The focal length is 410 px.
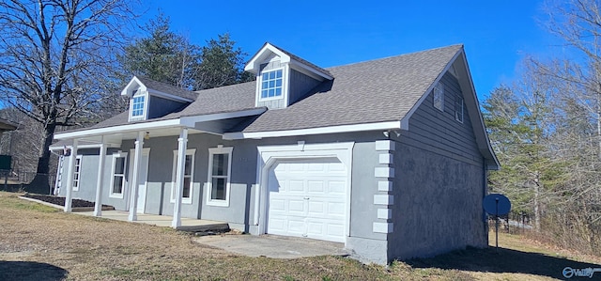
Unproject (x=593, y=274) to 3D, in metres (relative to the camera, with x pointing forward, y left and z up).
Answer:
(10.24, -7.35, -3.37)

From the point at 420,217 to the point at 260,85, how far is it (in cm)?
603

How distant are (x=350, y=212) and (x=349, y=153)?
4.17ft

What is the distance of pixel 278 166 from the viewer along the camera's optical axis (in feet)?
34.3

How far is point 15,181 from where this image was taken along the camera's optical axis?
105 feet

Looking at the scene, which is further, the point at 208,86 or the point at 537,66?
the point at 208,86

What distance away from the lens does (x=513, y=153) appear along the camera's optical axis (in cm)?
2423

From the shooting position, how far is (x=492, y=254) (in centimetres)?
1231

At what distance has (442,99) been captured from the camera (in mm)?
11617

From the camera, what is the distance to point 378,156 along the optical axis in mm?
8445

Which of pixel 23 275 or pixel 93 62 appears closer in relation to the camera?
pixel 23 275

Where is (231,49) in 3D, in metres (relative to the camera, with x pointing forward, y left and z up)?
(30.44, 5.15, 6.80)

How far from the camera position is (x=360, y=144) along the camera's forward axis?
8789mm

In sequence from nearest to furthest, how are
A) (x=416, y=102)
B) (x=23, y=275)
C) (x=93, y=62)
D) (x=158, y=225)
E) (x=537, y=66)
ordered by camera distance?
(x=23, y=275) < (x=416, y=102) < (x=158, y=225) < (x=537, y=66) < (x=93, y=62)

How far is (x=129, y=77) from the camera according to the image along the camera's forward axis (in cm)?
2883

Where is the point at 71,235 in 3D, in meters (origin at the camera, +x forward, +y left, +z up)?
(8.46, 4.74, -1.97)

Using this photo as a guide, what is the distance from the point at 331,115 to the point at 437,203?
3.78 metres

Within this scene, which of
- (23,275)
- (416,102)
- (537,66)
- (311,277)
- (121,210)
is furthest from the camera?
(537,66)

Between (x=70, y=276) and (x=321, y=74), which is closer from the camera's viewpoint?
(x=70, y=276)

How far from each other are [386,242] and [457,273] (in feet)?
6.18

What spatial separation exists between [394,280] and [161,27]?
2780cm

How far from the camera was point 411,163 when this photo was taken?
9.42 meters

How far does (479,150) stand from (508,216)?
12232 millimetres
